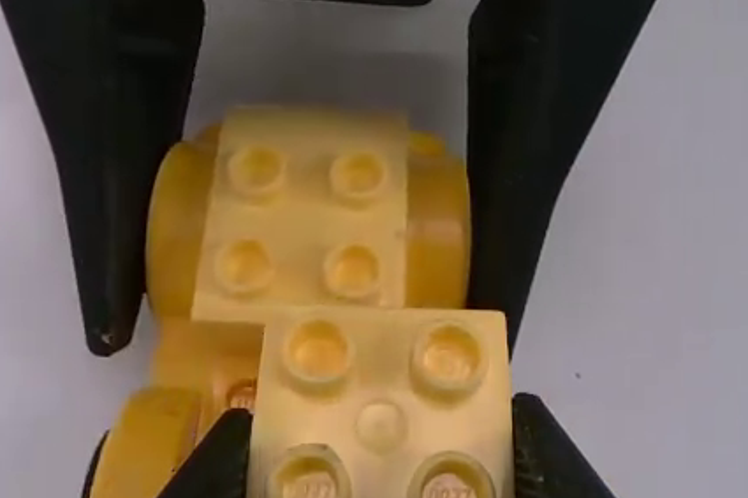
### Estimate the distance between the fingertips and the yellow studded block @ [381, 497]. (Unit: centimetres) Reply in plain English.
Straight-line range from the fingertips to the yellow studded block @ [381, 497]: 1.4 centimetres.

